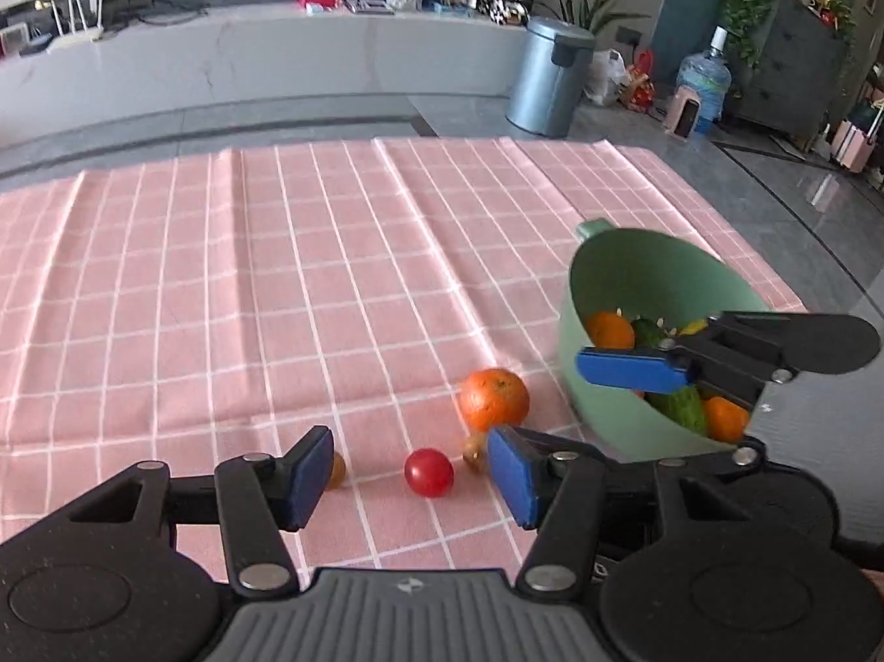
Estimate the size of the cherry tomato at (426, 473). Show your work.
Real span ≈ 2.7 cm
Edge pixels: (404, 473), (454, 473)
Span in pixels = 454 − 404 = 50 px
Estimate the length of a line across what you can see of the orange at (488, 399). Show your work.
Real span ≈ 4.3 cm
Edge pixels: (458, 405), (528, 393)
Span in pixels = √((528 − 458)² + (405 − 393)²) = 71 px
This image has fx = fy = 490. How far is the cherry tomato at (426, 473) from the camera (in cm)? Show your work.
Distance from the camera = focal length × real span ÷ span in pixels = 490 × 2.7 ÷ 50 = 26.5 cm
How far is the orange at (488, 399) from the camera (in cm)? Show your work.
Distance from the camera = focal length × real span ÷ span in pixels = 490 × 4.3 ÷ 71 = 29.7 cm
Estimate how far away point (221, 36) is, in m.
1.284
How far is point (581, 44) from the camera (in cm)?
131.5
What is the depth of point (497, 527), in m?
0.258
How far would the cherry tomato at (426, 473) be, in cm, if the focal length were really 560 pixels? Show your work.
Distance from the camera = focal length × real span ÷ span in pixels = 560 × 2.7 ÷ 50 = 30.2 cm
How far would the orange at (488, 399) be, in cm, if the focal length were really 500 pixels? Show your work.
Distance from the camera = focal length × real span ÷ span in pixels = 500 × 4.3 ÷ 71 = 30.3 cm
